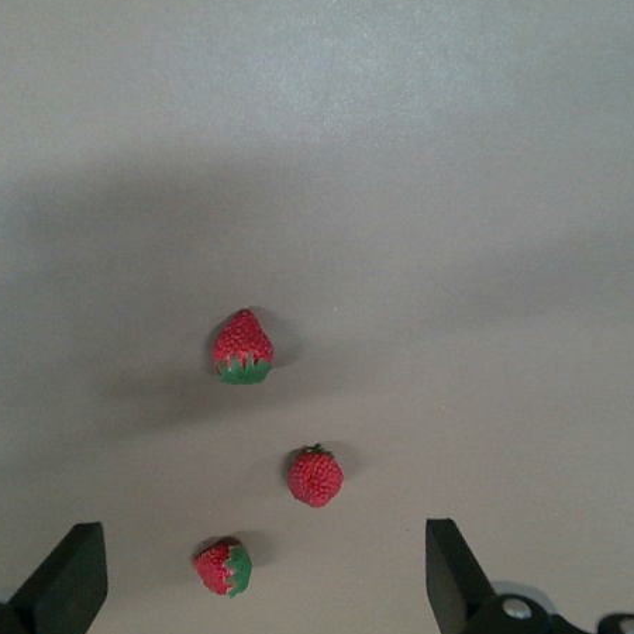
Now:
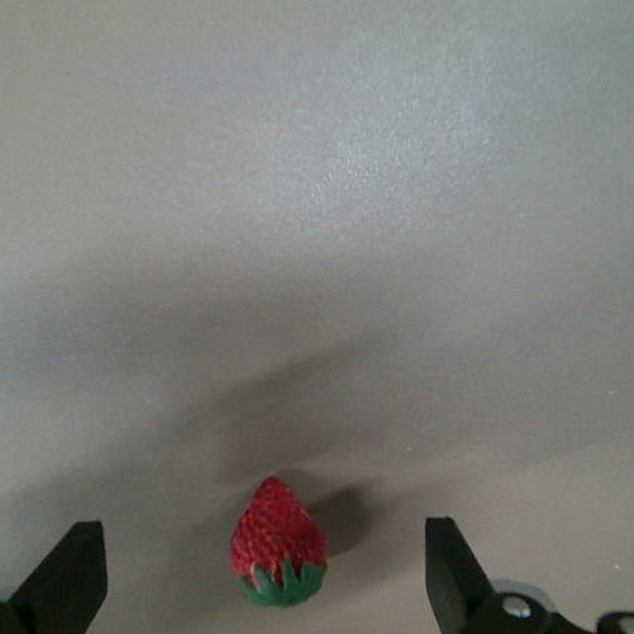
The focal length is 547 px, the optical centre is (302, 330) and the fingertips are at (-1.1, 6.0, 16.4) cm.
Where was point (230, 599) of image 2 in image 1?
[206, 393]
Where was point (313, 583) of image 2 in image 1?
[263, 372]
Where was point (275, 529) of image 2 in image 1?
[245, 336]
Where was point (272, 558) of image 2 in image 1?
[242, 352]
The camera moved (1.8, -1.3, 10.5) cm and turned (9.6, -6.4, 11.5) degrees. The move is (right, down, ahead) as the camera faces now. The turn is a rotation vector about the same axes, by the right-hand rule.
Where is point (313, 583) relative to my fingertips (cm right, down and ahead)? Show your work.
Same point in image 1: (263, 372)
Lens distortion: small
Without the rotation = (263, 372) rotated by (-9.6, 6.4, -11.5) degrees = (342, 467)
Shift in y = 467 - 583 = -116 px
Pixels from centre = 467 - 330 = 137 px
Depth = (focal length * move down - pixels from centre * move ahead) / shift = (547 * (-1.3) - 137 * 10.5) / (-116) = (-711.1 - 1438.5) / (-116) = -2149.6 / (-116) = 18.5 cm
Right of the camera = (x - centre x) * depth / focal length = (313 - 302) * 18.5 / 547 = 0.4 cm
Down from the camera = (y - centre y) * depth / focal length = (583 - 330) * 18.5 / 547 = 8.6 cm
Offset = (right, down, depth) - fingertips = (0.4, 8.6, 18.5) - (-1.1, 6.0, 16.4) = (1.5, 2.6, 2.1) cm
Would closing now pinch that exact spot? no
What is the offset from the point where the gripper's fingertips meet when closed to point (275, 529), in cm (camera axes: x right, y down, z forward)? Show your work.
Same point in image 1: (245, 336)
Lens distortion: small
Without the rotation = (245, 336) rotated by (-9.6, 6.4, -11.5) degrees = (317, 433)
Shift in y = 433 - 529 = -96 px
Pixels from centre = 433 - 330 = 103 px
Depth = (focal length * move down - pixels from centre * move ahead) / shift = (547 * (-1.3) - 103 * 10.5) / (-96) = (-711.1 - 1081.5) / (-96) = -1792.6 / (-96) = 18.7 cm
Right of the camera = (x - centre x) * depth / focal length = (275 - 302) * 18.7 / 547 = -0.9 cm
Down from the camera = (y - centre y) * depth / focal length = (529 - 330) * 18.7 / 547 = 6.8 cm
Offset = (right, down, depth) - fingertips = (-0.9, 6.8, 18.7) - (-1.1, 6.0, 16.4) = (0.2, 0.8, 2.3) cm
Would closing now pinch that exact spot? no
